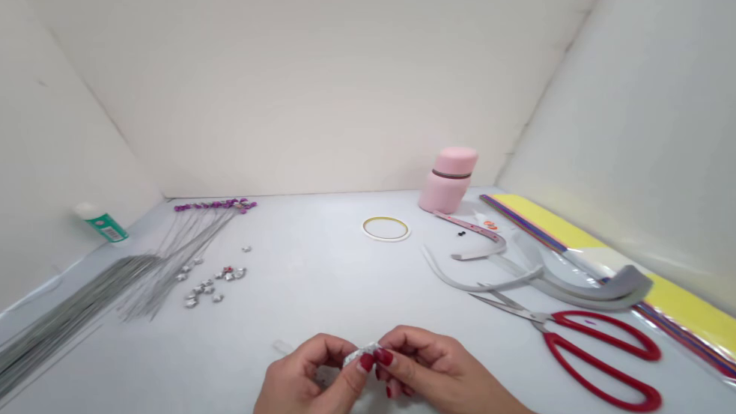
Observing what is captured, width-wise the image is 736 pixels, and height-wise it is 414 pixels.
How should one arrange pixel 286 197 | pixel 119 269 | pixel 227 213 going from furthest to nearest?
pixel 286 197 > pixel 227 213 > pixel 119 269

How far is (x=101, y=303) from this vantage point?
0.778 feet

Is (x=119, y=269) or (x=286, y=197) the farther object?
(x=286, y=197)

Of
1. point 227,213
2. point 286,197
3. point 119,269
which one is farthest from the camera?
point 286,197

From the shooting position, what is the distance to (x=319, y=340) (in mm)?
181

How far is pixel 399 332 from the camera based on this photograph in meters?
0.205

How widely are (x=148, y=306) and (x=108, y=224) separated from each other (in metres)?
0.204

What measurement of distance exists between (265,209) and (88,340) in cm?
33.8

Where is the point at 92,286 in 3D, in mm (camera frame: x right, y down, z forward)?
(-376, 145, 254)

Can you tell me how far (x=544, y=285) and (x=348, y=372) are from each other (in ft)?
1.051

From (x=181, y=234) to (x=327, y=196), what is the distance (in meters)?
0.312

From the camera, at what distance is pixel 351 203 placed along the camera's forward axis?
0.519 meters

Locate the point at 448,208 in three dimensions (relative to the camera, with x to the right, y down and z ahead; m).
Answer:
(0.159, 0.004, 0.512)

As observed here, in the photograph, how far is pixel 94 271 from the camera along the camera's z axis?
0.277 meters

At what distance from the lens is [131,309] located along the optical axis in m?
0.238

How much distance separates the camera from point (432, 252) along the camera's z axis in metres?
0.398

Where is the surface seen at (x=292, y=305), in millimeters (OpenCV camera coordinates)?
(-96, 167, 281)

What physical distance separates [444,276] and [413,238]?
10.1 cm

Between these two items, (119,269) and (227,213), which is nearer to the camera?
(119,269)

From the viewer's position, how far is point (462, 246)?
420mm

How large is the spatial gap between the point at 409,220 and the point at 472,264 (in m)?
0.148

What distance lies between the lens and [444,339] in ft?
0.662
